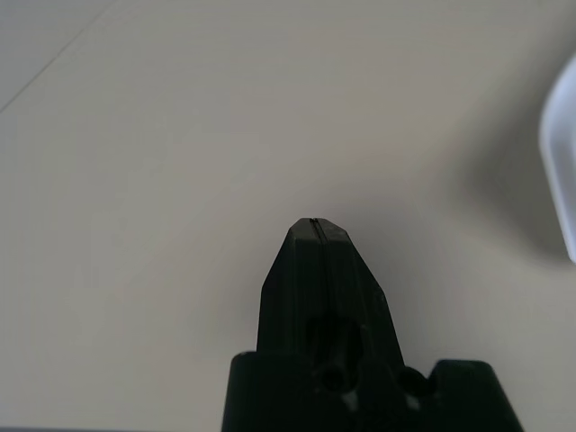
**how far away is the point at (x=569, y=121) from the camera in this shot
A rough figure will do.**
15 centimetres.

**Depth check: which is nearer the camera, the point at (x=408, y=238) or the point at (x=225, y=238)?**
The point at (x=408, y=238).

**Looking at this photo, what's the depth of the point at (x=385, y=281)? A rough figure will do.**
16 centimetres.

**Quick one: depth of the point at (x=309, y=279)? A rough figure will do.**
8 centimetres.

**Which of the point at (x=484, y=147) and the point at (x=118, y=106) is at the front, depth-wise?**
The point at (x=484, y=147).

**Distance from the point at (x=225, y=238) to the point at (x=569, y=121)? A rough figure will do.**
17 centimetres.

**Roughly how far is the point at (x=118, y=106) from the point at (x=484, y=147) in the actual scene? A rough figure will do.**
24 centimetres.

